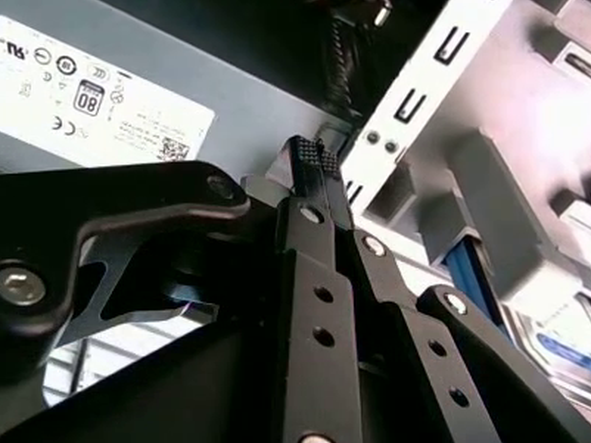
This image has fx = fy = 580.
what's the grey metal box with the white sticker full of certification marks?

it looks like a computer power supply.

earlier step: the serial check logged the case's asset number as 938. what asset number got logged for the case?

it was 938

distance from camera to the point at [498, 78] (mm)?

356 mm.

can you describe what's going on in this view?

a black robot gripper is reaching into what looks like the inside of a computer case. its fingertips are close together near a grey metal box with a white label and a pale strip with slots in it. there are grey plastic and metal parts off to the right.

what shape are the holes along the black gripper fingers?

round

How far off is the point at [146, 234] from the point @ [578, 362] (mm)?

296 mm.

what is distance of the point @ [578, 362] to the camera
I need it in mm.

323 mm.

